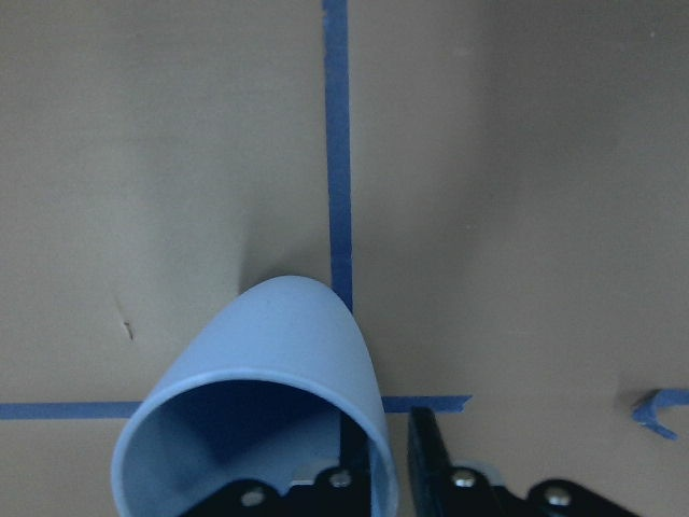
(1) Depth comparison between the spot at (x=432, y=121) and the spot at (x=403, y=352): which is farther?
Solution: the spot at (x=403, y=352)
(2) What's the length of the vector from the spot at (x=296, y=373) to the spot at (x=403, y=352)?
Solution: 12.0 centimetres
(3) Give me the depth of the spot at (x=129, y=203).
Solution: 22.1 centimetres
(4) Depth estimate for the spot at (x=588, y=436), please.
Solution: 26.1 centimetres
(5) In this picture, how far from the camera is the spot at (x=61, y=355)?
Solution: 24.5 centimetres
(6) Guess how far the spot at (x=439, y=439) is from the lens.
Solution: 13.5 centimetres
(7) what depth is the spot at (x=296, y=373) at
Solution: 13.4 centimetres
